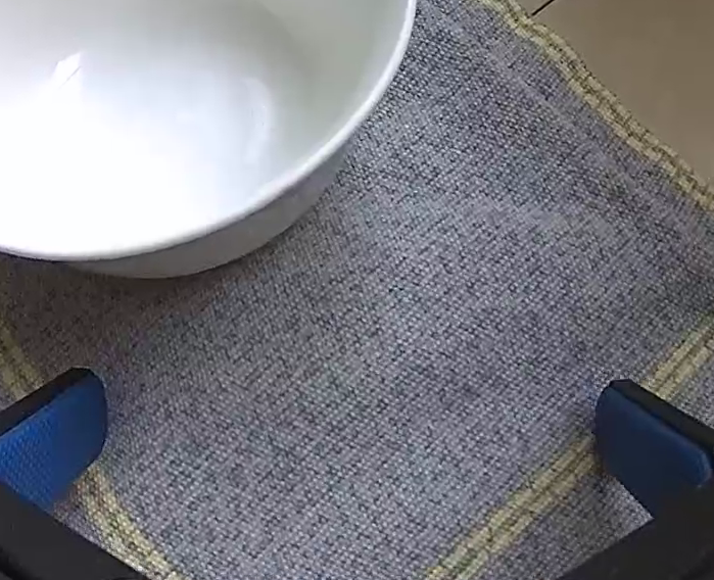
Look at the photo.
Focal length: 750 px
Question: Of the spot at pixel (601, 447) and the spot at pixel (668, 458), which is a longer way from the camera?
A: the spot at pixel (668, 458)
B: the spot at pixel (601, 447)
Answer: B: the spot at pixel (601, 447)

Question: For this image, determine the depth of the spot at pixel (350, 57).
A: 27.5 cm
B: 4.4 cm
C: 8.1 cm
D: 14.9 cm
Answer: D: 14.9 cm

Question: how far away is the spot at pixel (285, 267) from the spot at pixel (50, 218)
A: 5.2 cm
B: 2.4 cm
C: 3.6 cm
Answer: A: 5.2 cm

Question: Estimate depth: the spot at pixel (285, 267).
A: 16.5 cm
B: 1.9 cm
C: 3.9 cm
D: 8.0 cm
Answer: A: 16.5 cm

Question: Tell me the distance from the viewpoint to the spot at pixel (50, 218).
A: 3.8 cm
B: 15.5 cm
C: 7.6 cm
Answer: B: 15.5 cm

